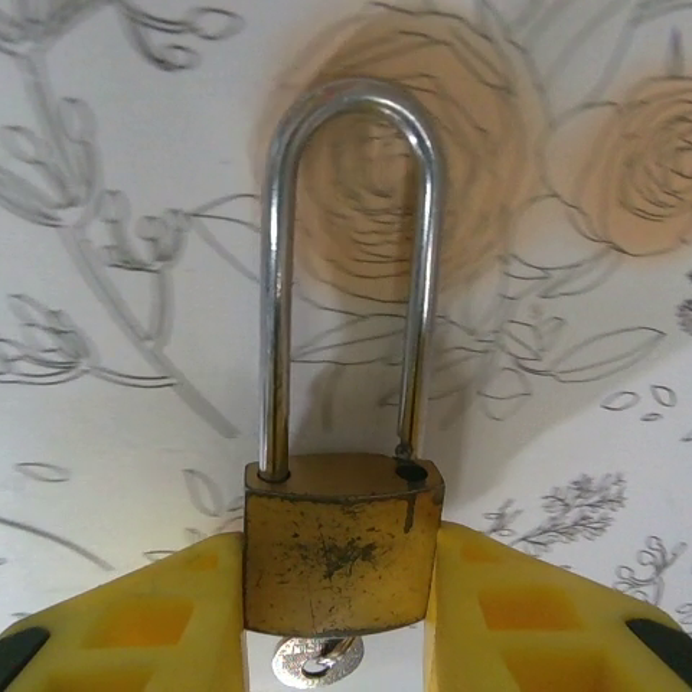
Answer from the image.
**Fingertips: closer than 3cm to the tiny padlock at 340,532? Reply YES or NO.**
YES

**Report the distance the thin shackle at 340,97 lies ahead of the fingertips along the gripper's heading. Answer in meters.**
0.006

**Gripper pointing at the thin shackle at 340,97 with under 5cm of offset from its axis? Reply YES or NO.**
NO

